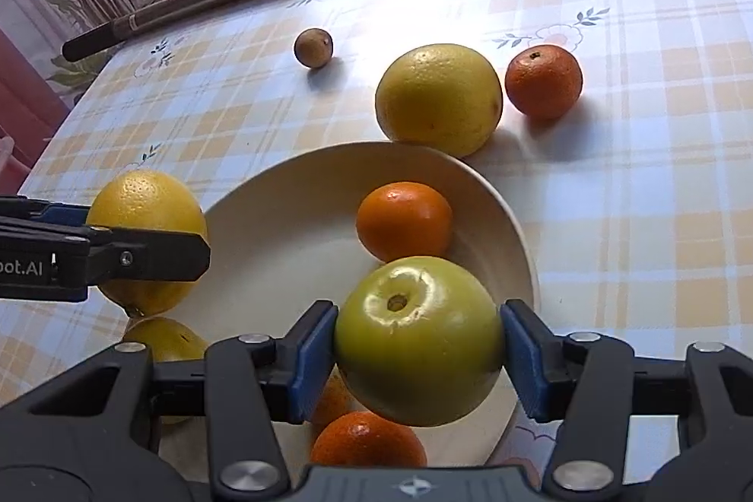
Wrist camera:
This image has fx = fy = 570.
Estimate the distance between the camera and the small brown fruit located at column 315, row 46.
36.9 cm

The green apple located at column 417, row 331 is how far from the camera?
12.0 cm

gripper aperture needed for the lemon located at column 438, row 94?
5.7 cm

Determine whether the green apple located at column 417, row 331 is wider than 7 cm.
no

